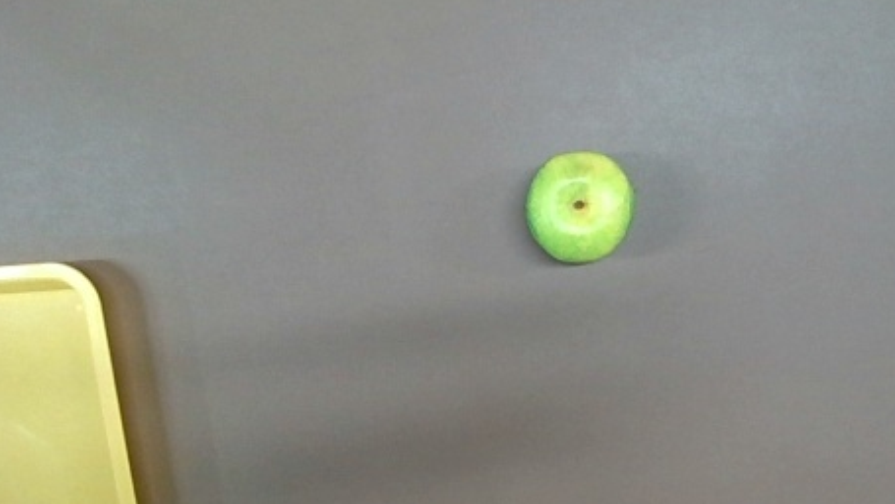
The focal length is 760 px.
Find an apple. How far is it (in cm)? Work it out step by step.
Position in the image: (579, 207)
Opposite edges: (579, 152), (579, 262)
Size in the image = 262 - 152 = 110 px
Real size ≈ 7.7 cm
Depth = focal length * real size / size in the image = 760 * 7.7 / 110 = 53.2 cm
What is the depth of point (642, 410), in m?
0.626
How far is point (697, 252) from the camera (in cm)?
60.1
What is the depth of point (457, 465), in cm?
64.2
